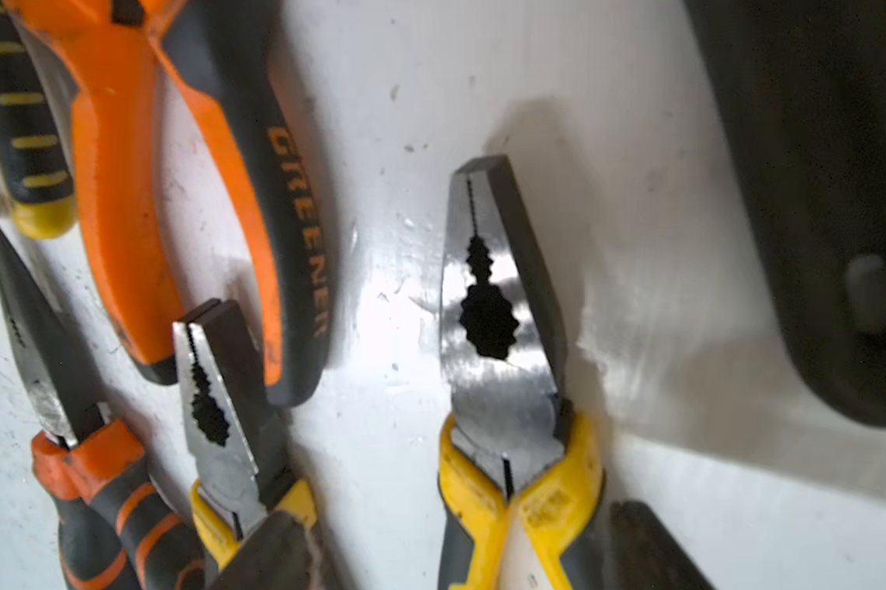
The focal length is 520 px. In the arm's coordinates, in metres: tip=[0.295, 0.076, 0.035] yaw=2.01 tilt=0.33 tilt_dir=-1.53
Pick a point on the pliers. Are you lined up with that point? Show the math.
Pliers: at (520, 450)
Going straight down, the gripper lands at: (468, 489)
Gap right in the image ≈ 0.010 m
Gap up in the image ≈ 0.011 m
Image right, in the arm's axes = (cos(yaw), sin(yaw)) = (cos(2.01), sin(2.01)) = (-0.425, 0.905)
Image up, in the arm's axes = (-sin(yaw), cos(yaw)) = (-0.905, -0.425)
Move = gap right · image right + gap up · image up = 0.010 · (-0.425, 0.905) + 0.011 · (-0.905, -0.425) = (-0.014, 0.004) m
Goal = tip + move = (0.295, 0.076) + (-0.014, 0.004) = (0.281, 0.080) m
Length of the move = √((-0.014)² + 0.004²) = 0.015 m
Lined up (within 0.02 m)? 0.015 < 0.02, so yes
